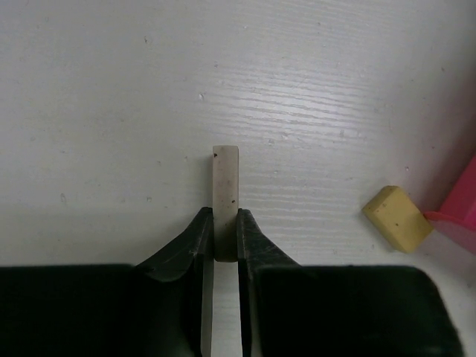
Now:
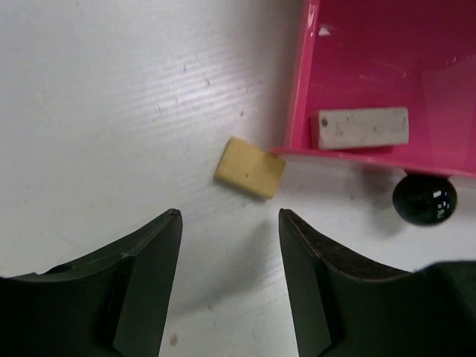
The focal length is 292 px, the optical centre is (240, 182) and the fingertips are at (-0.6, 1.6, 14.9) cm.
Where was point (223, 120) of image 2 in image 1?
[389, 167]
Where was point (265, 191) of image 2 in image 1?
[404, 245]
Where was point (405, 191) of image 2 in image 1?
out of view
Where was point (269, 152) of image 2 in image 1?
[424, 213]
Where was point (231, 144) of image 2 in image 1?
[395, 192]
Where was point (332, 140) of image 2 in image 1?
out of view
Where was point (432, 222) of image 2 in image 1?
out of view
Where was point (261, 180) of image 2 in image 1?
[407, 234]
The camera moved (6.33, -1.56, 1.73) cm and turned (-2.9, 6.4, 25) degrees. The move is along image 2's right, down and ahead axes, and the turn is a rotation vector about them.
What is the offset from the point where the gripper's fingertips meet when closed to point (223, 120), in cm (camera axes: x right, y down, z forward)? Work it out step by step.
In image 1: (389, 167)
Lens distortion: small
With the camera's turn undone = (389, 167) rotated by (2.9, -6.4, -25) degrees = (330, 101)
Shift in x = 330 - 223 = 107 px
Pixels from centre = 330 - 240 = 90 px
Depth = (focal length * move right - pixels from centre * move ahead) / shift = (292 * 6.33 - 90 * 1.73) / 107 = (1848.36 - 155.7) / 107 = 1692.66 / 107 = 15.8 cm
Right of the camera = (x - centre x) * depth / focal length = (223 - 240) * 15.8 / 292 = -0.9 cm
Down from the camera = (y - centre y) * depth / focal length = (120 - 182) * 15.8 / 292 = -3.4 cm
From the fingertips = (right, down, depth) - fingertips = (-0.9, -3.4, 15.8) - (-0.6, 1.6, 14.9) = (-0.3, -5.0, 0.9) cm
Between the fingers? no
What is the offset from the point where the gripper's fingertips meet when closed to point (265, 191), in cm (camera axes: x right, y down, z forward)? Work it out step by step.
In image 1: (404, 245)
Lens distortion: small
With the camera's turn undone = (404, 245) rotated by (2.9, -6.4, -25) degrees = (371, 163)
Shift in x = 371 - 265 = 106 px
Pixels from centre = 371 - 240 = 131 px
Depth = (focal length * move right - pixels from centre * move ahead) / shift = (292 * 6.33 - 131 * 1.73) / 106 = (1848.36 - 226.63) / 106 = 1621.73 / 106 = 15.3 cm
Right of the camera = (x - centre x) * depth / focal length = (265 - 240) * 15.3 / 292 = 1.3 cm
Down from the camera = (y - centre y) * depth / focal length = (191 - 182) * 15.3 / 292 = 0.5 cm
From the fingertips = (right, down, depth) - fingertips = (1.3, 0.5, 15.3) - (-0.6, 1.6, 14.9) = (1.9, -1.1, 0.4) cm
Between the fingers? maybe
